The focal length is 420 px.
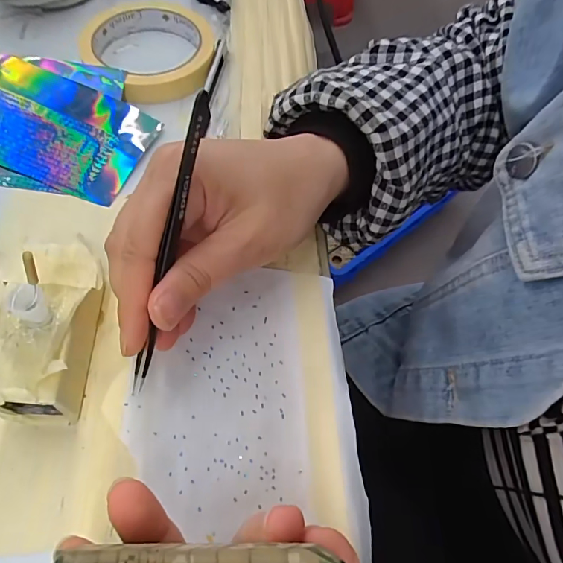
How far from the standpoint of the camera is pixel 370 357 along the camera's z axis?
1.266 ft

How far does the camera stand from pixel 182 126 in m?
0.30

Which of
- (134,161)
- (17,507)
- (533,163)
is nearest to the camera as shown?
(17,507)

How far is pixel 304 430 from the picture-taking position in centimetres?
20.0

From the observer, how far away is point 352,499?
191 mm

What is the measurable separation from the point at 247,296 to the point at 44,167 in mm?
158

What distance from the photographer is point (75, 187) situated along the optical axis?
0.848 feet

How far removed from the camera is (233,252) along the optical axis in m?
0.18

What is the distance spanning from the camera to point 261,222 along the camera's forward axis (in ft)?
0.61

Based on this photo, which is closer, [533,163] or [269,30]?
[533,163]

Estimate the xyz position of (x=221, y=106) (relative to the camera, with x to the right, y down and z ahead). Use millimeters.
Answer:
(-44, -124, 309)

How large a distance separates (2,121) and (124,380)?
0.653ft

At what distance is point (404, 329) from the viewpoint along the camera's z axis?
0.40 meters

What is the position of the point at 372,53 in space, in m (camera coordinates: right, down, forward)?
(0.052, -0.134, 0.269)

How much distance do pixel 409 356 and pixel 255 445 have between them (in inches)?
6.31

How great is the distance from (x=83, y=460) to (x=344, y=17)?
2129 mm

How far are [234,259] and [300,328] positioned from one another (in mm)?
64

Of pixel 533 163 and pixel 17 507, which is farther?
pixel 533 163

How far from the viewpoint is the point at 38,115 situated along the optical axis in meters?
0.27

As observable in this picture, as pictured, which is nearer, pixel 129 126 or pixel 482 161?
pixel 129 126

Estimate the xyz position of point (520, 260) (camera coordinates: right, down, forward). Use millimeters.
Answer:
(112, -9, 213)

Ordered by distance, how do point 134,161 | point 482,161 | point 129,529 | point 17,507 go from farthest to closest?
1. point 482,161
2. point 134,161
3. point 17,507
4. point 129,529

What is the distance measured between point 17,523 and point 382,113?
0.826 ft
